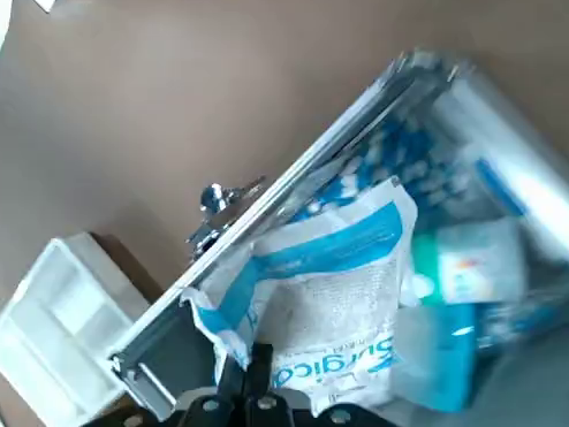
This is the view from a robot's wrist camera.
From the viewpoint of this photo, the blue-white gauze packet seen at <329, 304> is 0.152m away.
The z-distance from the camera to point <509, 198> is 0.234m.
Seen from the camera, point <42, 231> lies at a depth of 0.447m.
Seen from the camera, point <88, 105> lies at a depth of 0.368m.
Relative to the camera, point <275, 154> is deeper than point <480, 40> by 0.072m.
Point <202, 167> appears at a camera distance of 0.343m.
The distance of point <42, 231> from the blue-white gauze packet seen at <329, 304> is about 0.395m.
